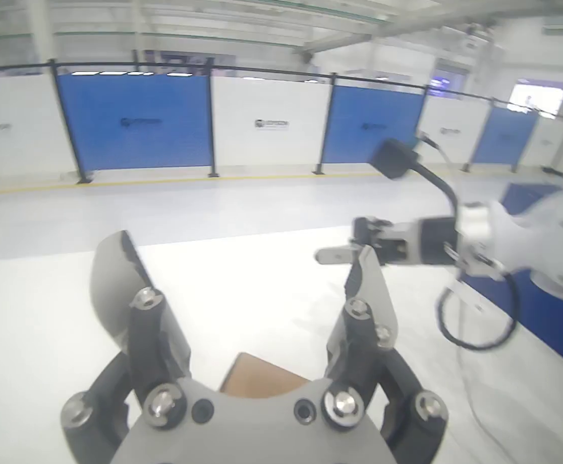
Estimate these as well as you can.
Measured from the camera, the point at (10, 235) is 5 feet away.
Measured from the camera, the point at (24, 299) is 1 foot away.
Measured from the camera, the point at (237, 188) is 9 feet away.
